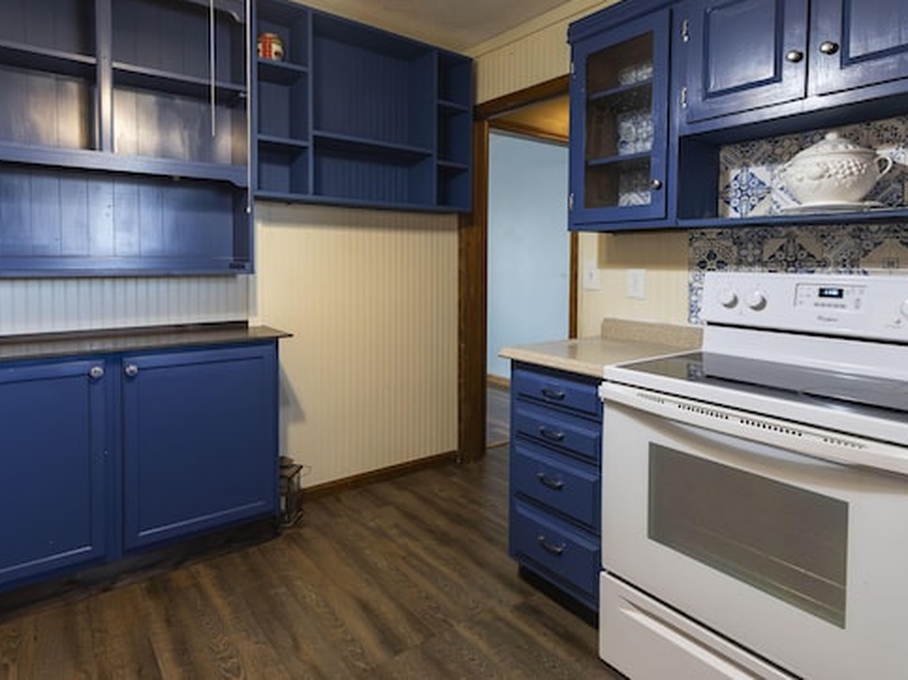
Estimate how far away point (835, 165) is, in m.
1.564
